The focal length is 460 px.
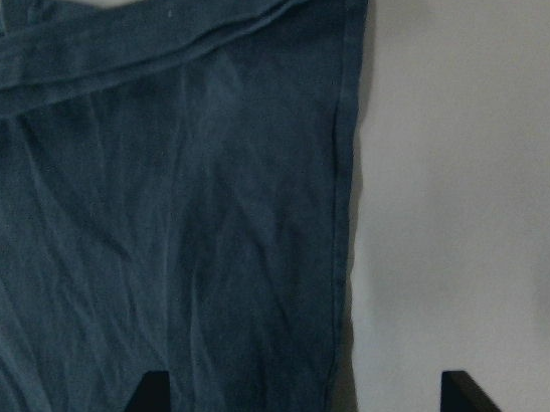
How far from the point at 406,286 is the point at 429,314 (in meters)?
0.015

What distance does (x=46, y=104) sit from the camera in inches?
10.58

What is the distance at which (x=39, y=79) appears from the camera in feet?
0.859

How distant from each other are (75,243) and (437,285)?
0.196m

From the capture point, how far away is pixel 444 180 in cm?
20.3

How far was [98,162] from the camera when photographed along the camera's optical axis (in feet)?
0.857

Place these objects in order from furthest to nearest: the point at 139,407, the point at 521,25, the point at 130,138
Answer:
the point at 130,138, the point at 521,25, the point at 139,407

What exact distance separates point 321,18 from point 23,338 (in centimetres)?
24.9

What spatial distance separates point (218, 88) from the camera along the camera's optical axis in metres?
0.229

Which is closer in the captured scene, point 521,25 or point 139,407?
point 139,407

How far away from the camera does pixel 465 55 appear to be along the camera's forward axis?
198 millimetres

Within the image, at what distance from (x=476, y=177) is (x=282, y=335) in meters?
0.113

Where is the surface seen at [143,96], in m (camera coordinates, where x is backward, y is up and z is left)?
(-0.250, 0.059, 0.071)

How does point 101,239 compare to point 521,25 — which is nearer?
point 521,25

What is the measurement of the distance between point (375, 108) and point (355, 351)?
112mm

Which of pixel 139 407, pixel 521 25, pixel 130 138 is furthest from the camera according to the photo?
pixel 130 138

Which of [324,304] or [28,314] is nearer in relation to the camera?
[324,304]

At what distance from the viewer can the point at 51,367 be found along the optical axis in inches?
10.72

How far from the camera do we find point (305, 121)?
220 millimetres

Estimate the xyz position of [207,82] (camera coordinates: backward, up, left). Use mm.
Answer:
(-232, 61, 34)

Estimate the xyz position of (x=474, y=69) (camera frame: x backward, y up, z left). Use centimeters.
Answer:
(-19.7, 5.7, -8.3)

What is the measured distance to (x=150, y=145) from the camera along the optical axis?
24.9 cm

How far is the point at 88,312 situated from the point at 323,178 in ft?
0.508
